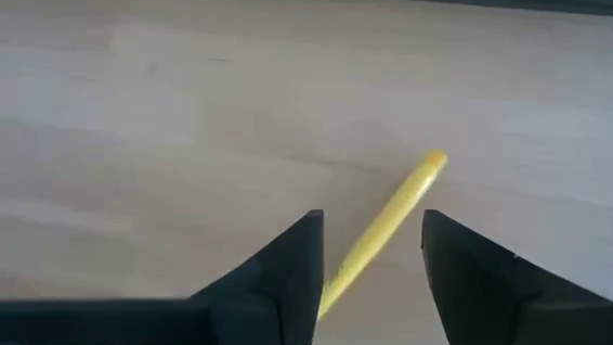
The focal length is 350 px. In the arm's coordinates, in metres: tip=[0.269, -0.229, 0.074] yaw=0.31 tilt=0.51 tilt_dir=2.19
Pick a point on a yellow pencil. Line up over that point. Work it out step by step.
Yellow pencil: pixel (381, 232)
Where the gripper would land: (390, 224)
Error right in the image: about -0.004 m
Error up in the image: about -0.005 m
Image right, in the arm's axes = (cos(yaw), sin(yaw)) = (cos(0.31), sin(0.31)) = (0.952, 0.305)
Image up, in the arm's axes = (-sin(yaw), cos(yaw)) = (-0.305, 0.952)
Move = error right * image right + error up * image up = -0.004 * (0.952, 0.305) + (-0.005) * (-0.305, 0.952) = (-0.002, -0.006) m
Target = tip + move = (0.269, -0.229) + (-0.002, -0.006) = (0.267, -0.235) m
Distance to move = sqrt((-0.002)^2 + (-0.006)^2) = 0.006 m
Lined up before the move (within 0.02 m)? 0.006 < 0.02, so yes
